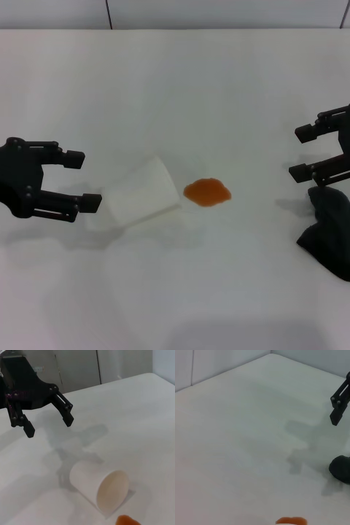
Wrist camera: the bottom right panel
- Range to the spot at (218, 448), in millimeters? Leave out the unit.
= 485
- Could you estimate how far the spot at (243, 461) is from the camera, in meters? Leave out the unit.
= 0.468
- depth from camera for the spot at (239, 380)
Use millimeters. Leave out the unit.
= 721
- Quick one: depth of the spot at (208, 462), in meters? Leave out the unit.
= 0.452
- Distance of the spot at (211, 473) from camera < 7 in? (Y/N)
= N
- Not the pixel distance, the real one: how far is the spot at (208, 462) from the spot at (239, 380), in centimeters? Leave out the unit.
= 32.0
